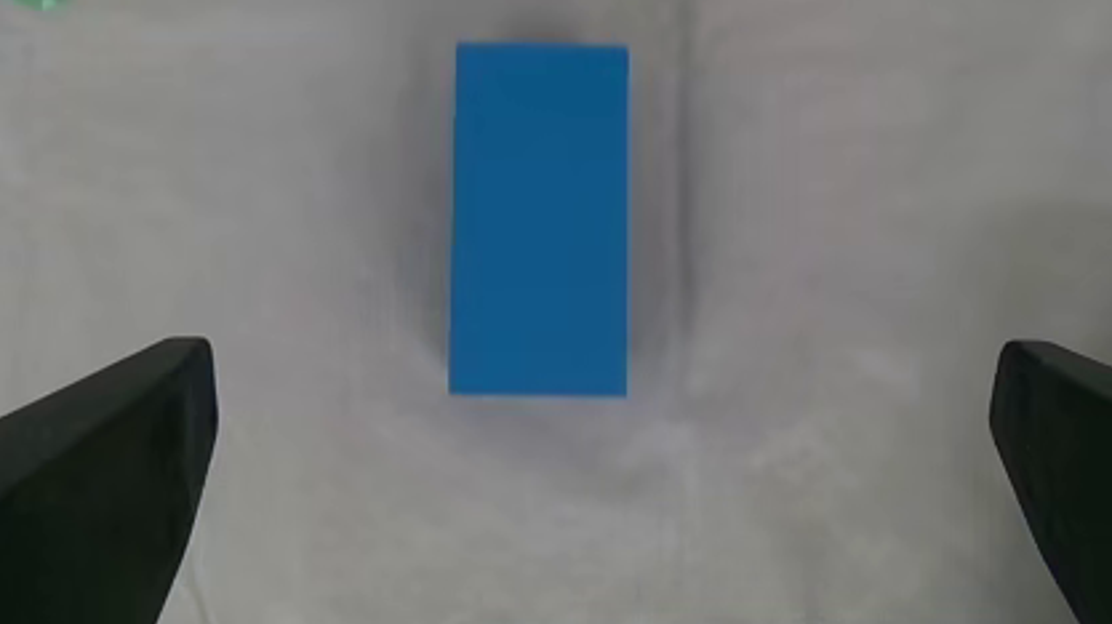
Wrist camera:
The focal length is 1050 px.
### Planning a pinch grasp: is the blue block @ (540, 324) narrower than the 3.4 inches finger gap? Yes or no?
Yes.

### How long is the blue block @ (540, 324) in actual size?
3.0 inches.

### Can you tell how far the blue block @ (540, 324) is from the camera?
9.1 inches.

